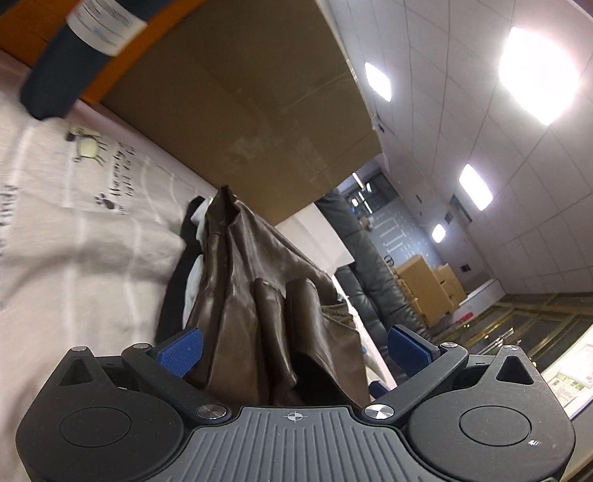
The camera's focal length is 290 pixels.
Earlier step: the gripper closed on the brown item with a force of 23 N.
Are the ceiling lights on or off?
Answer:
Switched on
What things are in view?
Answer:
There is a crumpled brown item, a printed pale sheet, cardboard boxes, a dark cylinder with a label, a black padded seat, ceiling lights and a gripper with blue pads.
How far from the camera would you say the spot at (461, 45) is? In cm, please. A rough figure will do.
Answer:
173 cm
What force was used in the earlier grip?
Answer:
The earlier grip used a force of 23 N.
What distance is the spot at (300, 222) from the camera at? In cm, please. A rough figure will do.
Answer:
63 cm
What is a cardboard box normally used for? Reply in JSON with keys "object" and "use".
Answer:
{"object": "cardboard box", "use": "storing or carrying things"}
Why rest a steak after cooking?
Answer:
Resting lets the juices settle, so less is lost when the steak is cut.
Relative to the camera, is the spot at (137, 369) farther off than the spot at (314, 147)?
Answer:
no
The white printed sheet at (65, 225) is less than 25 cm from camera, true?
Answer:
yes
